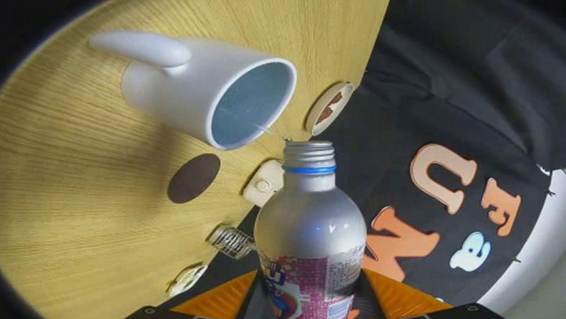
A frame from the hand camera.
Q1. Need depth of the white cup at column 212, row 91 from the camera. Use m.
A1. About 0.109 metres.

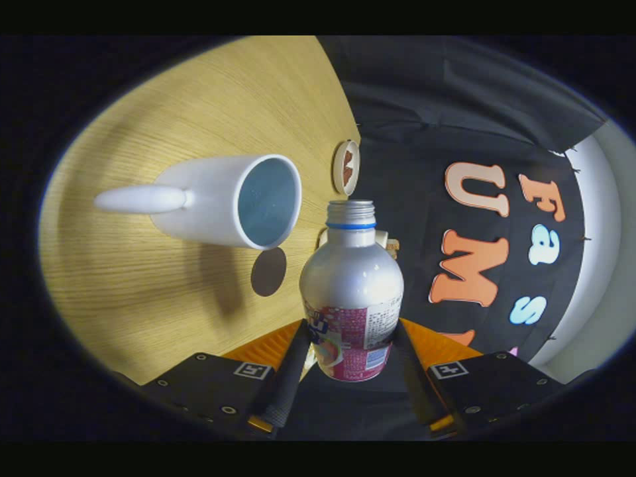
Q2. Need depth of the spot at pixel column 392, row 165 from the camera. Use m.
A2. About 0.638 metres.

